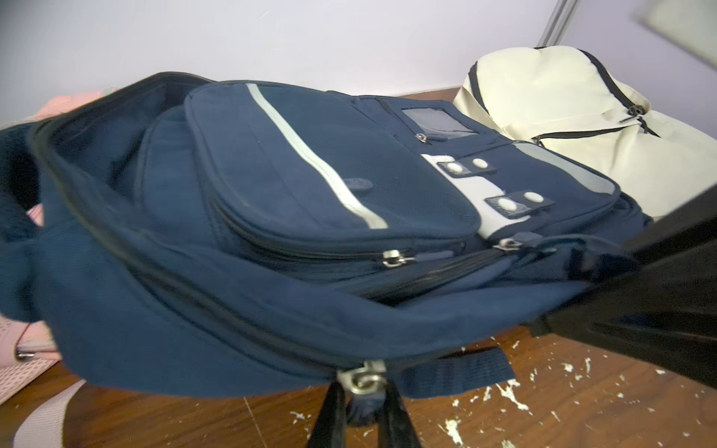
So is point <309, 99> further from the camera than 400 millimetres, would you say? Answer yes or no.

no

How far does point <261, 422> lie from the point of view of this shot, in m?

~0.179 metres

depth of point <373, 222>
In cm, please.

~10.3 centimetres

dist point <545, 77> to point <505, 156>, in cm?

~30.5 centimetres

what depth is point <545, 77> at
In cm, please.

~40.1 centimetres

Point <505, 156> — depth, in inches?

~8.6 inches

